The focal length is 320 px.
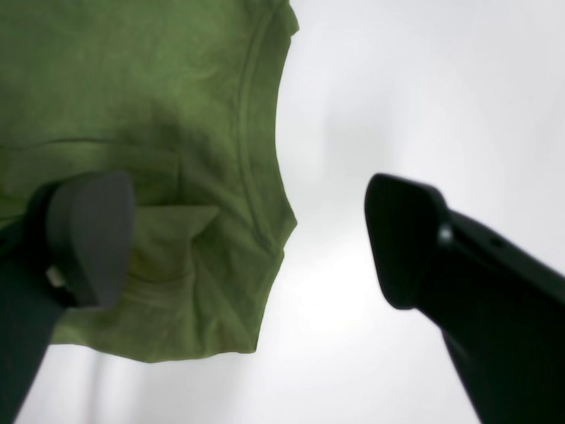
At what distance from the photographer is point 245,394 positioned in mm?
234

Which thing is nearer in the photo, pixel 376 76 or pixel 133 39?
pixel 133 39

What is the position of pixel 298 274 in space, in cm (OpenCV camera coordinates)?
(1.1, 4.8, 25.1)

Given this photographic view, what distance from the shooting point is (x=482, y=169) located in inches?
12.07

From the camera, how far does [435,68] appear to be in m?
0.293

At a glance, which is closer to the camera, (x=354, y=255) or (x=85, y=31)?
(x=85, y=31)

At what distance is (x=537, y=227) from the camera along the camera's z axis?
1.066ft

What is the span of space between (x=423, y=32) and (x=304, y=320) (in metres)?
0.260

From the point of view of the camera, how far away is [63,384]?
19.4 cm

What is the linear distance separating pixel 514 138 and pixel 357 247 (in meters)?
0.185

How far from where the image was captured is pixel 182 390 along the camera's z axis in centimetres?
22.0

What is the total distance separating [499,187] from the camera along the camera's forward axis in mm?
312

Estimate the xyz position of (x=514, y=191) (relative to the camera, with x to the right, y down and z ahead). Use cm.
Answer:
(20.8, -1.9, 31.6)

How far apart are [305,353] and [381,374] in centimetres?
7.0

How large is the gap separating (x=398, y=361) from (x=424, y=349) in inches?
1.05

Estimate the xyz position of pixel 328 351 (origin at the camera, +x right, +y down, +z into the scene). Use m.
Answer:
(0.035, 0.109, 0.256)

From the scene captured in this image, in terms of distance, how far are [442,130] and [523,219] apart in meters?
0.115

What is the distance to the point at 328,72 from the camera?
0.852 feet

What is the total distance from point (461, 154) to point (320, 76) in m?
0.145

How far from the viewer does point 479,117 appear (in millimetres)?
306
